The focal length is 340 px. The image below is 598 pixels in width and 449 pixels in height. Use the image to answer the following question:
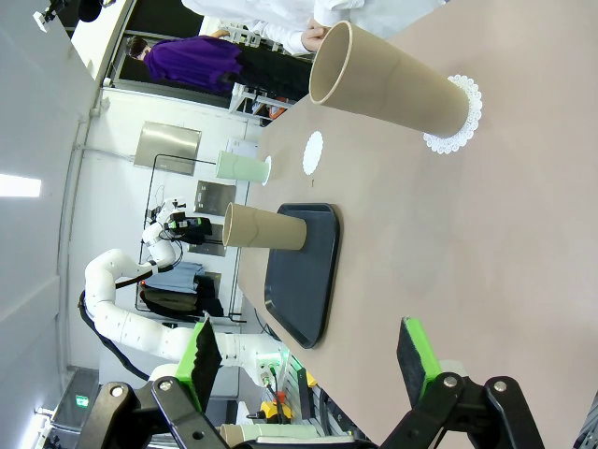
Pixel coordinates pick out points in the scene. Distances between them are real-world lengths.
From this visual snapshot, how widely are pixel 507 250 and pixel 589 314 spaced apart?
0.099 meters

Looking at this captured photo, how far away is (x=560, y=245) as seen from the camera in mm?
215

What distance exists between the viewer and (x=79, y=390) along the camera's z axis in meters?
3.773

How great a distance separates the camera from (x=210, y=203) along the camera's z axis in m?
4.330

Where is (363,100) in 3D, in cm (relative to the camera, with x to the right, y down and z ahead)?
(5.4, -12.0, 28.7)

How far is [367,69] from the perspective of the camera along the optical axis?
26.3 centimetres

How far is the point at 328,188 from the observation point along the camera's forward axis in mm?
629

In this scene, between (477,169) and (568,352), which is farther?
(477,169)

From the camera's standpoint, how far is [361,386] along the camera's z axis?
0.440 m

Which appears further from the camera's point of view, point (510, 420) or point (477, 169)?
point (477, 169)

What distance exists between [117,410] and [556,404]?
28.6 centimetres

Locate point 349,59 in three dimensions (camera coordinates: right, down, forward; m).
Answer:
(0.038, -0.144, 0.254)

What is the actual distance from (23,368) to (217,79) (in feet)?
11.283

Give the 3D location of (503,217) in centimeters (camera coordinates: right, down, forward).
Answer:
(18.2, -1.5, 27.4)

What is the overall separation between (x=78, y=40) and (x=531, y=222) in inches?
203.01

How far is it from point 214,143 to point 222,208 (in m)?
0.876

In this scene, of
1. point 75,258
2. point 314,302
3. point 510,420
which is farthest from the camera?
point 75,258

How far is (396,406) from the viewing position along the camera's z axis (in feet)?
1.194

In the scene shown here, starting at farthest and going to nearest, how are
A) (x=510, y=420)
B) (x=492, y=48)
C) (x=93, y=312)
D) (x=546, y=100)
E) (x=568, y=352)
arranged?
(x=93, y=312) → (x=492, y=48) → (x=546, y=100) → (x=568, y=352) → (x=510, y=420)

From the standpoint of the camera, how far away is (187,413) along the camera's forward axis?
8.1 cm

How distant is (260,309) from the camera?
0.923 m

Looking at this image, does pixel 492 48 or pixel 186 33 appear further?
pixel 186 33

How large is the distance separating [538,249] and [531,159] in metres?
0.079
